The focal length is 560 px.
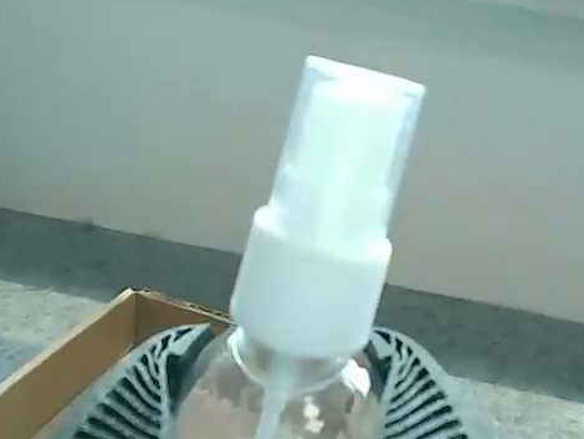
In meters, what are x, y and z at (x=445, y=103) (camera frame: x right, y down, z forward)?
(0.116, -0.087, 0.423)

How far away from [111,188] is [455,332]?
316 millimetres

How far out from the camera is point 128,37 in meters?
0.448

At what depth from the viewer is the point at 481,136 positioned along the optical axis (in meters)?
0.426

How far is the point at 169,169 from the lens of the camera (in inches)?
19.05

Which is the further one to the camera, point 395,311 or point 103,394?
point 395,311

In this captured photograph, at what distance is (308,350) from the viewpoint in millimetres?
93

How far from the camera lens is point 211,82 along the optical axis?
44.9 centimetres

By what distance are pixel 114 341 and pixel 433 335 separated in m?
0.230

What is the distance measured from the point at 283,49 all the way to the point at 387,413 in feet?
1.225

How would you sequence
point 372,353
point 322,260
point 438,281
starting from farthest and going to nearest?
1. point 438,281
2. point 372,353
3. point 322,260

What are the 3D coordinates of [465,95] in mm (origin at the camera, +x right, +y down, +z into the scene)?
(130, -93, 418)

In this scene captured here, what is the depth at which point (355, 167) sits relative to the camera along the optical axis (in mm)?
85

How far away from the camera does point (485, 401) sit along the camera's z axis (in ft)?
1.181

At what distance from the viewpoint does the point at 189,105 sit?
0.460 metres

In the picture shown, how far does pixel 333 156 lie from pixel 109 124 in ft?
1.411

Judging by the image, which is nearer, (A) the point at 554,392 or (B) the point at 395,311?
(A) the point at 554,392

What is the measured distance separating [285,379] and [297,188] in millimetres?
34

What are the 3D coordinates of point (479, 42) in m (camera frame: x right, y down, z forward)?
(0.135, -0.127, 0.403)

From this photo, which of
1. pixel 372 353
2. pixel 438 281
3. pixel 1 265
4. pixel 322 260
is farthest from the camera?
pixel 438 281

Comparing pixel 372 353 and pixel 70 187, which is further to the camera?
pixel 70 187

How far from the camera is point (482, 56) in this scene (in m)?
0.406

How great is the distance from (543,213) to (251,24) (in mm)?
270
